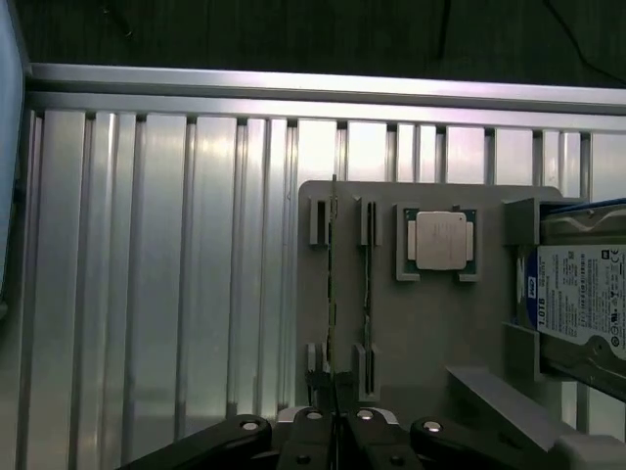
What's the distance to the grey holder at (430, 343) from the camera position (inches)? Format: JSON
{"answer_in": 12}

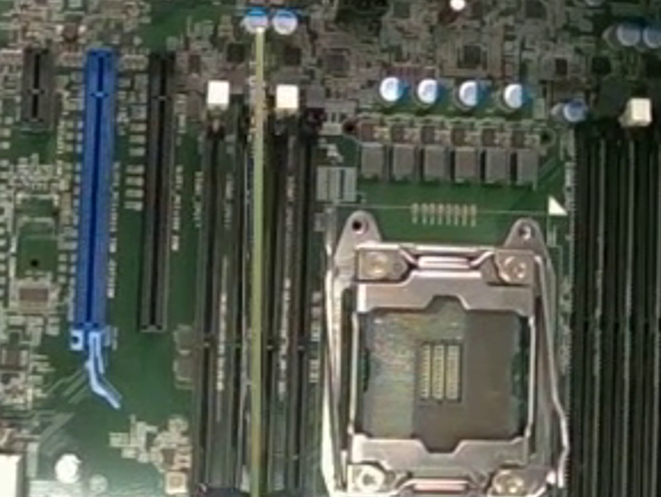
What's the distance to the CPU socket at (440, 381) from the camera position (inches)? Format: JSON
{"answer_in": 12}

